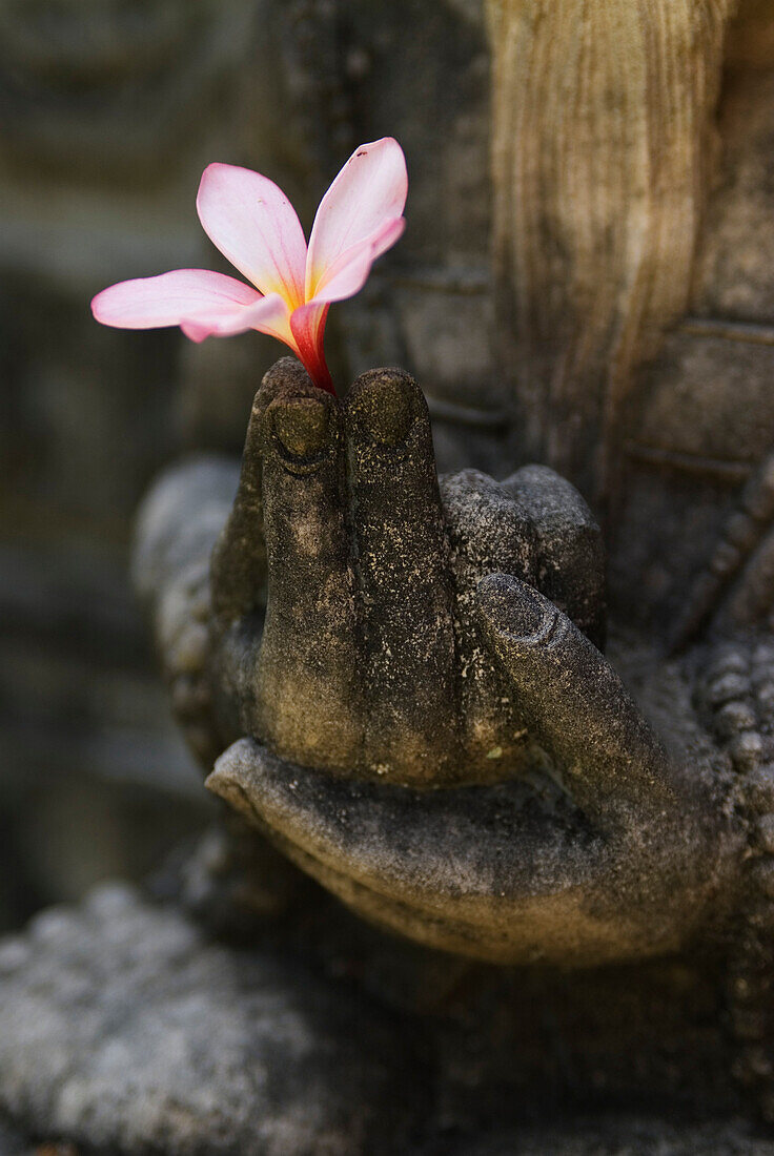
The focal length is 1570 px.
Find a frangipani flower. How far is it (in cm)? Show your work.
Position in the image: (275, 256)
Opposite edges: (103, 324), (406, 192)
Size in the image = √((406 - 103)² + (324 - 192)²) = 331 px
Actual size ≈ 6.9 cm
Depth = focal length · actual size / size in the image = 1570 · 6.9 / 331 = 32.7 cm
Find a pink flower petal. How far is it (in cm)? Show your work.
Position in the image: (191, 304)
Opposite edges: (94, 300), (286, 311)
Size in the image = √((286 - 94)² + (311 - 300)²) = 192 px
Actual size ≈ 4.0 cm
Depth = focal length · actual size / size in the image = 1570 · 4.0 / 192 = 32.7 cm
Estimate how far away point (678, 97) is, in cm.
40.0
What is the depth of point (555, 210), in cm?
42.9
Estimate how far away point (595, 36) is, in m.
0.40
